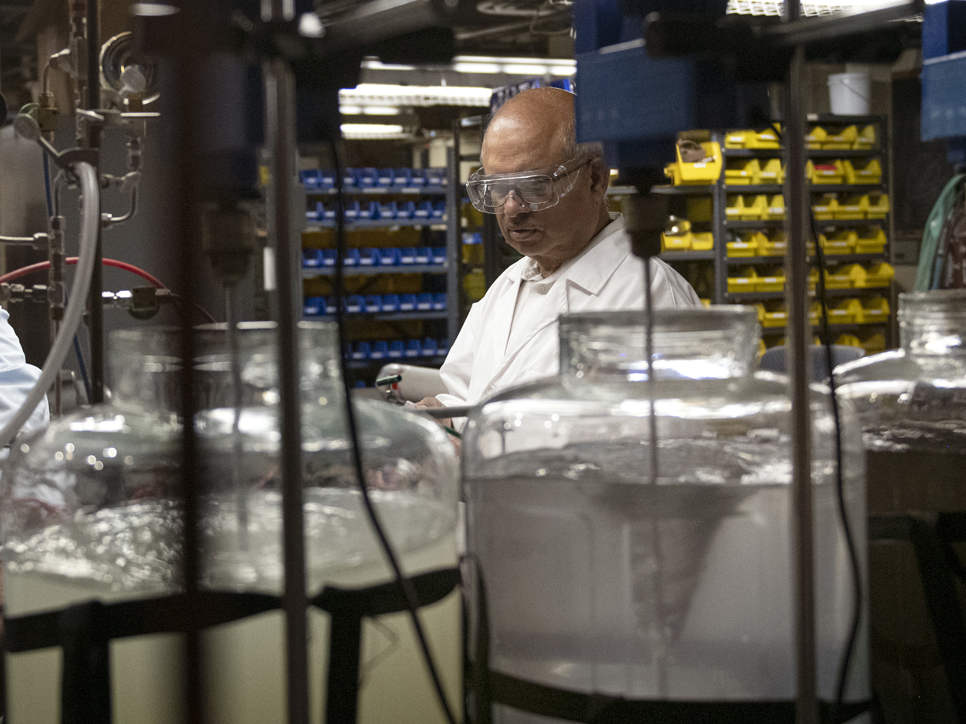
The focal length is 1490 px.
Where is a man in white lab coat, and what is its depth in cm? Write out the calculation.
Location: (549, 247)
Endpoints: (520, 383), (570, 93)
Apparent span = sqrt((570 - 520)^2 + (383 - 93)^2) = 294 px
True span: about 46.8 cm
Depth = focal length * true span / apparent span = 1490 * 46.8 / 294 = 237.2 cm
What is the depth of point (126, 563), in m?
1.317
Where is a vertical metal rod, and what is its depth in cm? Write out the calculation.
Location: (236, 416)
Endpoints: (231, 285), (242, 549)
Apparent span = sqrt((242 - 231)^2 + (549 - 285)^2) = 264 px
True span: about 23.1 cm
Depth = focal length * true span / apparent span = 1490 * 23.1 / 264 = 130.4 cm
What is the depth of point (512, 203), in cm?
234.2
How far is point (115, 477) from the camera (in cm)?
134.3
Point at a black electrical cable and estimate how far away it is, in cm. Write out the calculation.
Location: (839, 470)
Endpoints: (812, 211), (843, 698)
Apparent span = sqrt((843 - 812)^2 + (698 - 211)^2) = 488 px
True span: about 43.4 cm
Depth = focal length * true span / apparent span = 1490 * 43.4 / 488 = 132.5 cm
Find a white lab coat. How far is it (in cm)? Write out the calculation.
Location: (566, 294)
Endpoints: (436, 395), (659, 259)
Apparent span = sqrt((659 - 436)^2 + (395 - 259)^2) = 261 px
True span: about 41.3 cm
Depth = focal length * true span / apparent span = 1490 * 41.3 / 261 = 235.8 cm
